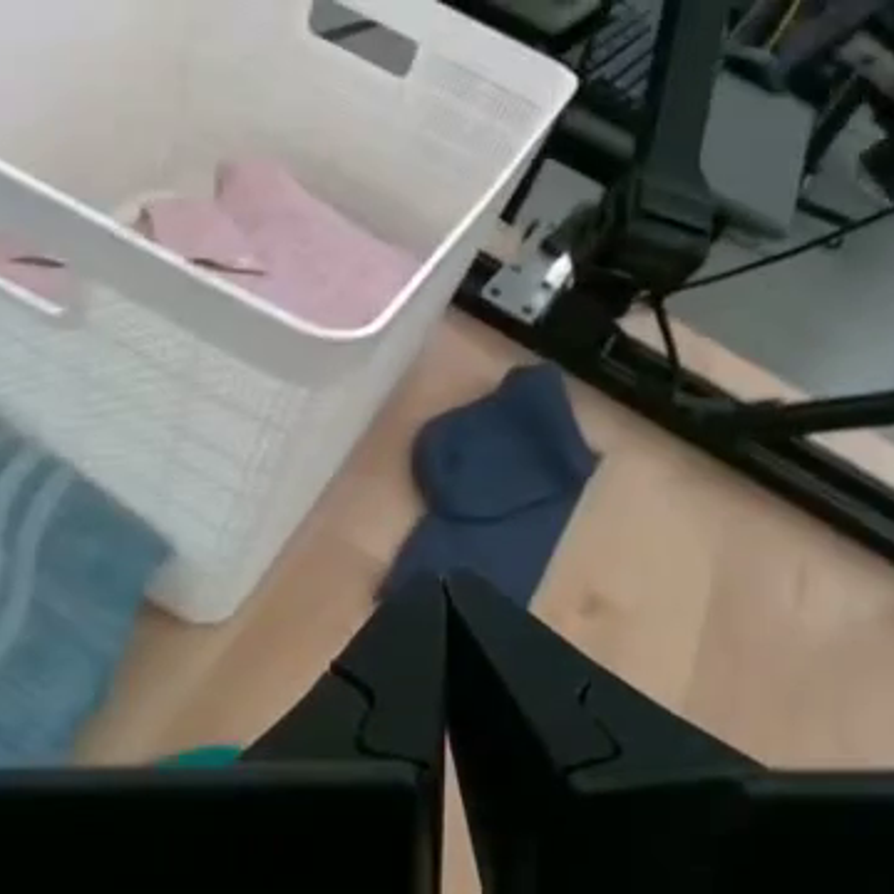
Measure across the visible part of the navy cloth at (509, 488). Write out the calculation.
Real size ≈ 11.7 cm
Edge pixels: (414, 468), (574, 503)
Size in the image = √((574 - 414)² + (503 - 468)²) = 164 px
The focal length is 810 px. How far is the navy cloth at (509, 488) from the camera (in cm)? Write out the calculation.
Distance from the camera = focal length × real size / size in the image = 810 × 11.7 / 164 = 57.8 cm
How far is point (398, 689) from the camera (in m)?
0.07
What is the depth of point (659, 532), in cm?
57.8
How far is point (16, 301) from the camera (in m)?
0.30
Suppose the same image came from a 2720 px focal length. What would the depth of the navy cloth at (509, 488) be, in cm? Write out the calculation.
Distance from the camera = focal length × real size / size in the image = 2720 × 11.7 / 164 = 194.0 cm
